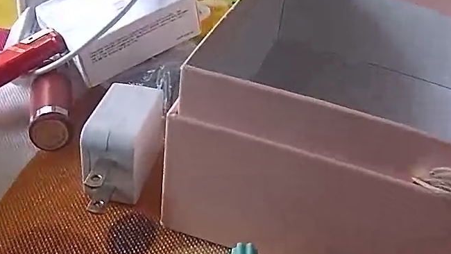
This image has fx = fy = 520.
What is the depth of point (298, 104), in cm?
15.2
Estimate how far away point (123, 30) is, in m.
0.242
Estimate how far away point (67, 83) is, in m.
0.246
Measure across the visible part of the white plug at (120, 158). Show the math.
Real span ≈ 4.9 cm
Opposite edges: (119, 202), (123, 84)
Span in the image = √((123 - 119)² + (202 - 84)²) = 118 px
